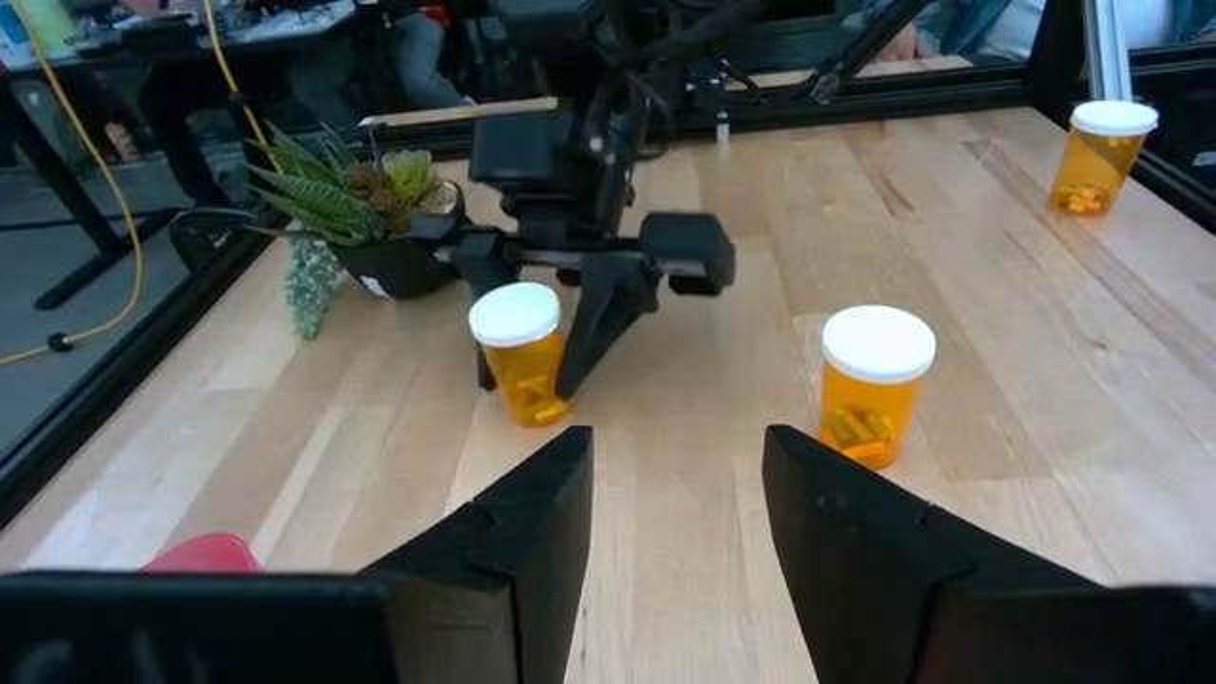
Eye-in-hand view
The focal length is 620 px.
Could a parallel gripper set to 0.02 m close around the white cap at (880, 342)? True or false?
false
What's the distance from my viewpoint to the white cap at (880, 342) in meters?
0.256 m
